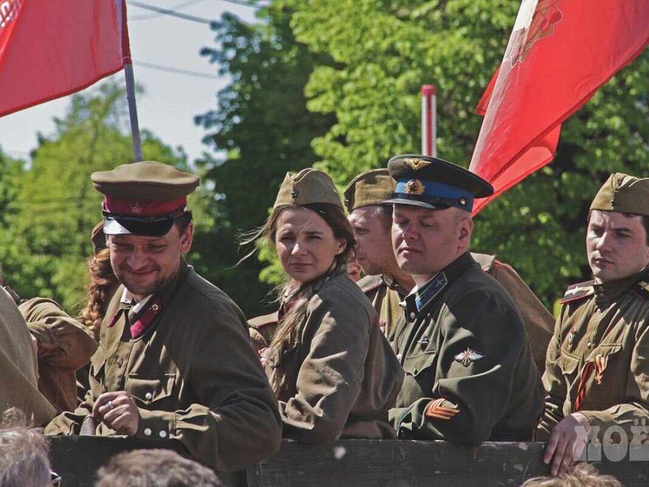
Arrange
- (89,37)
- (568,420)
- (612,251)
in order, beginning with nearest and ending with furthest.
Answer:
(568,420) < (612,251) < (89,37)

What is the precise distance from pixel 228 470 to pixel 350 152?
30.0 m

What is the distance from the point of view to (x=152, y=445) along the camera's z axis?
7318mm

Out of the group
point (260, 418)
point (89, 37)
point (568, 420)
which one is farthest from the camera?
point (89, 37)

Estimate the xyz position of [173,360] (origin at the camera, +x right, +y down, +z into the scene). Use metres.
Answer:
(-0.52, 0.40, 7.74)

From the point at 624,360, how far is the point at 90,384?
2694 millimetres

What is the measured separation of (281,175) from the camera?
47903 millimetres

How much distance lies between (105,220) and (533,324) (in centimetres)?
448

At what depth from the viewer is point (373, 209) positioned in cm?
1241

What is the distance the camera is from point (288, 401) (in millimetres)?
8281

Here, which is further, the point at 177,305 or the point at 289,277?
the point at 289,277

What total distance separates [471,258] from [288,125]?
38.2m

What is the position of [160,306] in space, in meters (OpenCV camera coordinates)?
(-0.59, 0.23, 8.04)

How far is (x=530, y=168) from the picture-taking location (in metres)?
13.6

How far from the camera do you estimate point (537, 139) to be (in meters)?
12.3

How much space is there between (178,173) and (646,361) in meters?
2.65

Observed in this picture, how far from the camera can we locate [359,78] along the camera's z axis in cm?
3769

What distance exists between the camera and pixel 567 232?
115 ft

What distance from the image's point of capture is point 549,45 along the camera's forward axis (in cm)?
1240

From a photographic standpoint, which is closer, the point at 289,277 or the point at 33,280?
the point at 289,277

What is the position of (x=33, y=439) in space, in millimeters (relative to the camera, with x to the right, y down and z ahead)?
(-685, 460, 5283)

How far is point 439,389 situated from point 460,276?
2.72 feet

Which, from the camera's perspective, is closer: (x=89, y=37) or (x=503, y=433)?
(x=503, y=433)
